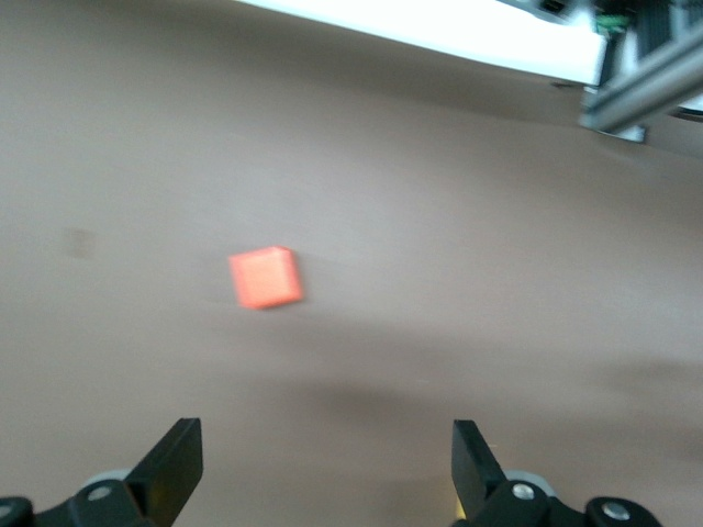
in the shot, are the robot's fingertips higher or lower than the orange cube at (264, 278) Lower
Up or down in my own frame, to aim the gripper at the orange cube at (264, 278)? Up
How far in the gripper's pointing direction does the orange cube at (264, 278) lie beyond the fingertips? Approximately 23.3 cm
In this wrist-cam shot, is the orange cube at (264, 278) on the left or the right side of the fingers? Left
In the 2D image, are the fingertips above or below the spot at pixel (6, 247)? Below
